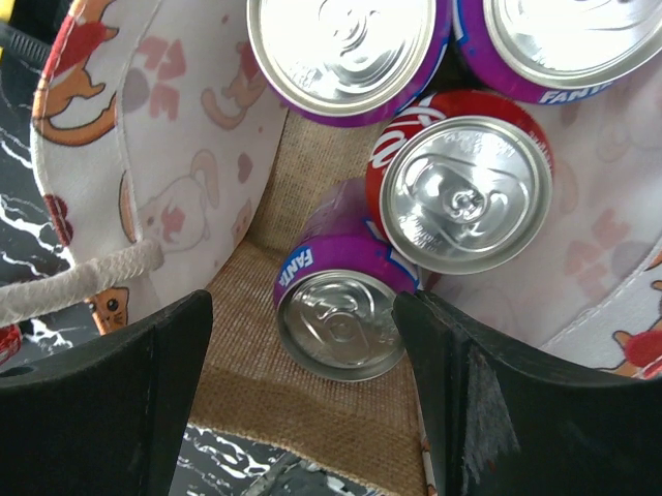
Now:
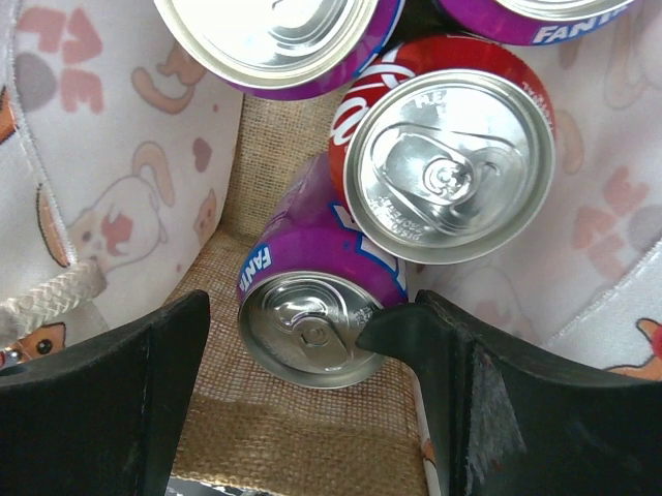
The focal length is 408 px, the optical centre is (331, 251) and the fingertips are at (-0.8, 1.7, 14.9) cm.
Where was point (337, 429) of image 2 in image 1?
[350, 414]
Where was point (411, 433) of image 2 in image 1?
[412, 429]
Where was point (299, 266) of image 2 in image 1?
[338, 267]
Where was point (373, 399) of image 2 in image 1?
[381, 396]
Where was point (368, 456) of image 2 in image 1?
[377, 440]
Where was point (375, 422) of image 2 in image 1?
[383, 414]
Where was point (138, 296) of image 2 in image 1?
[182, 280]
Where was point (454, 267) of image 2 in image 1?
[463, 281]
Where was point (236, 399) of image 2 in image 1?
[261, 378]
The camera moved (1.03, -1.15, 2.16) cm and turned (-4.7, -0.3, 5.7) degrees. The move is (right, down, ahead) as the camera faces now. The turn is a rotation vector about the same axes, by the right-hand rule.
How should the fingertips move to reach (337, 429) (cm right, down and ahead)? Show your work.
In image 1: (350, 414)
Lens distortion: small
Without the rotation = (350, 414) rotated by (4.7, 0.3, -5.7) degrees = (366, 374)
Disparity in y = 374 − 429 = -55 px
Pixels from centre = 374 − 251 = 123 px
Depth = (focal length × move down − pixels from centre × move ahead) ÷ disparity = (408 × (-1.15) − 123 × 2.16) ÷ (-55) = (-469.2 − 265.68) ÷ (-55) = -734.88 ÷ (-55) = 13.4 cm
Right of the camera = (x − centre x) × depth ÷ focal length = (337 − 331) × 13.4 ÷ 408 = 0.2 cm
Down from the camera = (y − centre y) × depth ÷ focal length = (429 − 251) × 13.4 ÷ 408 = 5.8 cm
Offset = (right, down, depth) − fingertips = (0.2, 5.8, 13.4) − (-0.8, 1.7, 14.9) = (1.0, 4.1, -1.5) cm
If I closed now, would that point be between the fingertips? maybe
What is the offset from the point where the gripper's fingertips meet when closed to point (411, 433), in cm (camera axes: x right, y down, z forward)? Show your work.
In image 1: (412, 429)
Lens distortion: small
Without the rotation = (412, 429) rotated by (4.7, 0.3, -5.7) degrees = (427, 382)
Disparity in y = 382 − 433 = -51 px
Pixels from centre = 382 − 251 = 131 px
Depth = (focal length × move down − pixels from centre × move ahead) ÷ disparity = (408 × (-1.15) − 131 × 2.16) ÷ (-51) = (-469.2 − 282.96) ÷ (-51) = -752.16 ÷ (-51) = 14.7 cm
Right of the camera = (x − centre x) × depth ÷ focal length = (411 − 331) × 14.7 ÷ 408 = 2.9 cm
Down from the camera = (y − centre y) × depth ÷ focal length = (433 − 251) × 14.7 ÷ 408 = 6.6 cm
Offset = (right, down, depth) − fingertips = (2.9, 6.6, 14.7) − (-0.8, 1.7, 14.9) = (3.7, 4.9, -0.2) cm
If I closed now, would that point be between the fingertips? no
